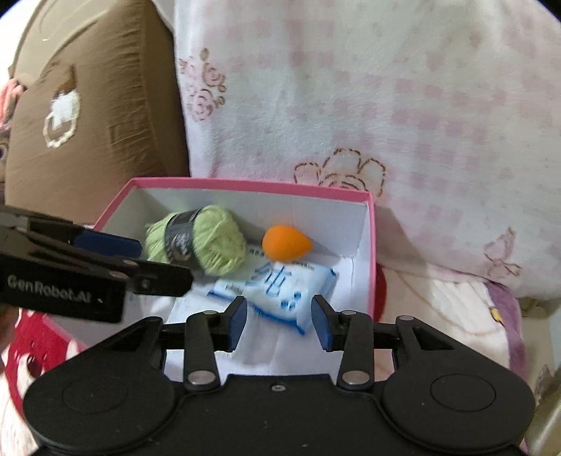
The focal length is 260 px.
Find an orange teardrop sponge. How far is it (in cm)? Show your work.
Pixel: (286, 243)
Edge pixels: (265, 233), (303, 255)
Size in pixels = sqrt((303 - 265)^2 + (255 - 233)^2) = 44 px
True size ≈ 4.9 cm
Distance = focal length * true size / size in pixels = 260 * 4.9 / 44 = 29.0 cm
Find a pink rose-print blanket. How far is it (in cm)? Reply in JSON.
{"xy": [386, 105], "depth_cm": 18.3}
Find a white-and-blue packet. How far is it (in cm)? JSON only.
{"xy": [281, 284], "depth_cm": 27.4}
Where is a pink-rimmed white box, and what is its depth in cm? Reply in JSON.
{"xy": [252, 185], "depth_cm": 25.2}
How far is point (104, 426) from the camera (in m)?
0.037
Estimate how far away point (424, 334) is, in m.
0.079
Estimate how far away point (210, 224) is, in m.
0.252
